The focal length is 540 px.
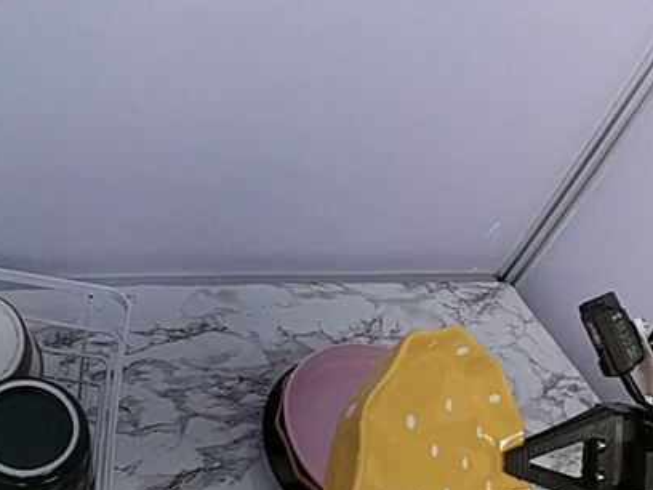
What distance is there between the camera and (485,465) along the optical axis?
304 mm

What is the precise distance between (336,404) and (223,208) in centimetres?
24.3

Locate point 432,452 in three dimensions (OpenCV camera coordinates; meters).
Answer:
(0.055, 0.108, 0.263)

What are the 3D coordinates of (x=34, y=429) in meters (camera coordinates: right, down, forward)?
(-0.179, 0.105, 0.281)

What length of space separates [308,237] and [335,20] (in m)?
0.274

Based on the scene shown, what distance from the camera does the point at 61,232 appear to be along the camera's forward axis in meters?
0.513

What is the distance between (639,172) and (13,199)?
82.6 centimetres

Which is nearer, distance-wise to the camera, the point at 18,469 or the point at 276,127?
the point at 18,469

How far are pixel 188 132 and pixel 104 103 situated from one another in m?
0.089

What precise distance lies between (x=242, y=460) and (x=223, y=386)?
82 millimetres

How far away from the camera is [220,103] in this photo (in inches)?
19.81

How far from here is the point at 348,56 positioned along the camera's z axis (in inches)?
20.70

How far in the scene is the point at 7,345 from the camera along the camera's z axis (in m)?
0.314

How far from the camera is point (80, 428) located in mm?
296

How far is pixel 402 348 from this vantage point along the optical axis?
24.7cm

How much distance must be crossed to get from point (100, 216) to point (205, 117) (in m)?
0.147

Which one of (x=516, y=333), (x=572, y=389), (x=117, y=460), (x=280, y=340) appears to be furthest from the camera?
(x=516, y=333)

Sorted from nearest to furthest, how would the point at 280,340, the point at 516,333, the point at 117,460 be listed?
1. the point at 117,460
2. the point at 280,340
3. the point at 516,333

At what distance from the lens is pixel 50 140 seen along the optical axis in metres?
0.449

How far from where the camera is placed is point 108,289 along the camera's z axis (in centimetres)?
54.4

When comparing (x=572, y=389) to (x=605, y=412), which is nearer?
(x=605, y=412)

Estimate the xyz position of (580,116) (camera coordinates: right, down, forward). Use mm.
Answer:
(369, -199, 725)

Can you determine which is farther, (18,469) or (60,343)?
(60,343)
